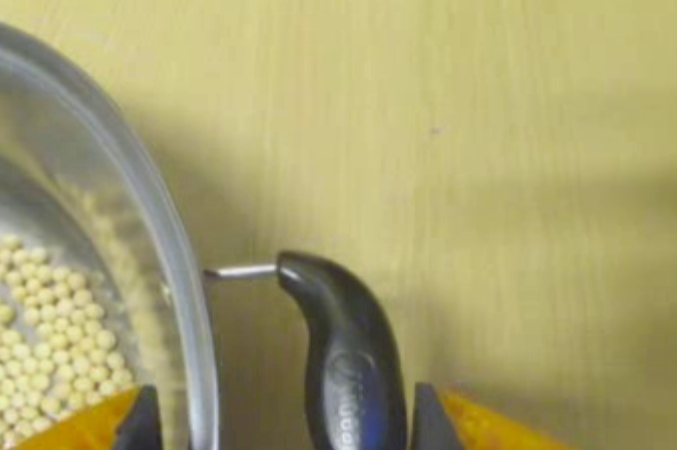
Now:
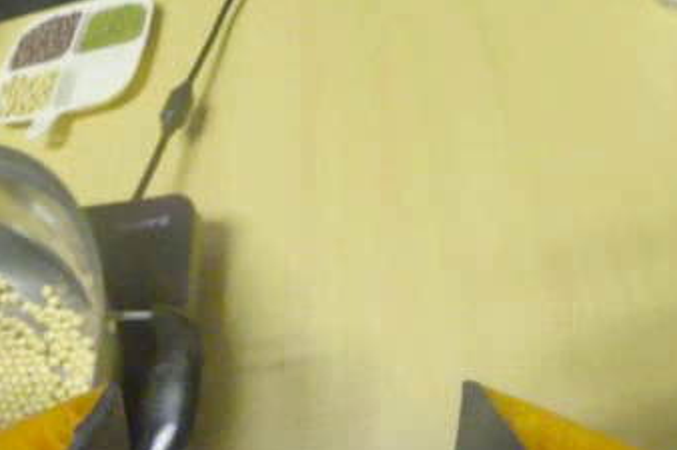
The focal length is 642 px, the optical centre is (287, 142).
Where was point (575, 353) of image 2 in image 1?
out of view
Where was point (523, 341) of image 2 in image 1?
out of view
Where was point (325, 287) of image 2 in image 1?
out of view
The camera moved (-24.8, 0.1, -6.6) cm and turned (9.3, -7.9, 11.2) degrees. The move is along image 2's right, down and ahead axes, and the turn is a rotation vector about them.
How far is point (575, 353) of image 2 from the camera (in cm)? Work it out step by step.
In image 1: out of view, so can't triangulate
Estimated depth ≈ 29.7 cm
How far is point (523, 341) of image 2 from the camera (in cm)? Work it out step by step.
In image 1: out of view, so can't triangulate
Estimated depth ≈ 31.1 cm
